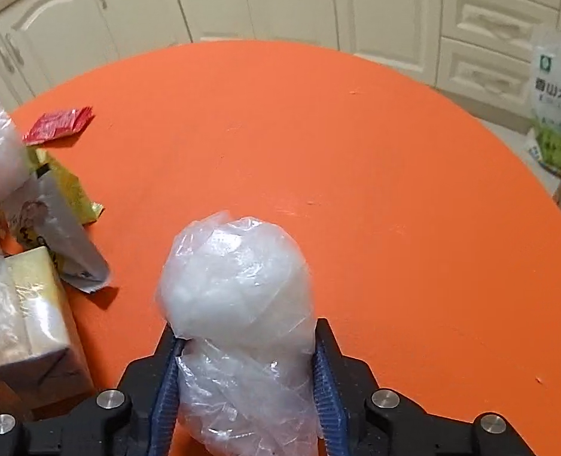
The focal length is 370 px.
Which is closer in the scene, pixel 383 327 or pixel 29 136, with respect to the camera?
pixel 383 327

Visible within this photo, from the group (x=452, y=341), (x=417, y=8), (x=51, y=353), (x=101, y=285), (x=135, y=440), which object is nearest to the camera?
(x=135, y=440)

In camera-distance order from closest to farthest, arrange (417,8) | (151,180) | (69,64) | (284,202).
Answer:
(284,202) < (151,180) < (417,8) < (69,64)

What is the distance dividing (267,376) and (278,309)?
19mm

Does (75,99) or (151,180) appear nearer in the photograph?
(151,180)

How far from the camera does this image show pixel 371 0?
1129 mm

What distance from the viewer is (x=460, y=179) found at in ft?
0.560

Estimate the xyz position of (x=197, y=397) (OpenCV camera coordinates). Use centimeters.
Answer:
(-2.2, 4.6, 9.0)

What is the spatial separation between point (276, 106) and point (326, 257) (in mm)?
116

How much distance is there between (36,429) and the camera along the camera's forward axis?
60 mm

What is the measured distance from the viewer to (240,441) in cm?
8.8

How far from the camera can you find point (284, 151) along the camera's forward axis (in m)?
0.197

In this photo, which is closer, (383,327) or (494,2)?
(383,327)

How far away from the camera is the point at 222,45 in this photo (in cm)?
29.8

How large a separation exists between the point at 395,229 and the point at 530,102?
1336 mm

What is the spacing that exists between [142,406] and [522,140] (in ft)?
4.980

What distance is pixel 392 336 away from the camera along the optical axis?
0.129 meters

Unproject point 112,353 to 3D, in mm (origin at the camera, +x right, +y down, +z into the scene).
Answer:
(-69, 52, 136)

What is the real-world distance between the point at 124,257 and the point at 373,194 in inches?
4.86

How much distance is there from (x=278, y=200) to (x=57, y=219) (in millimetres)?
101

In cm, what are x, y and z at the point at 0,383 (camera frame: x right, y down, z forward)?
(-9.6, 5.4, 9.2)

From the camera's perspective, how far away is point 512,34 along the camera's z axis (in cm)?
92.6

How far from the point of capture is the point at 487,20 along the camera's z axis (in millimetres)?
945
